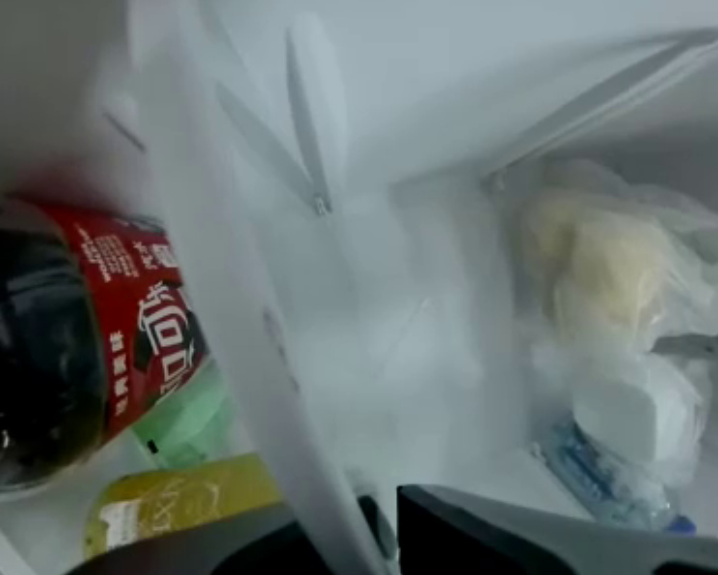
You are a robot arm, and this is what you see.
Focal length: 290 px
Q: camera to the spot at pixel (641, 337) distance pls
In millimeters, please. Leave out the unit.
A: 162
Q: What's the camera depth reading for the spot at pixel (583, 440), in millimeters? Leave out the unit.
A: 239
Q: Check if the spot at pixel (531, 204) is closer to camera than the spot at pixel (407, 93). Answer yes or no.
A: no
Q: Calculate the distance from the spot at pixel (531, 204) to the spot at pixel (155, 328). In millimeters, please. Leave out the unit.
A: 314
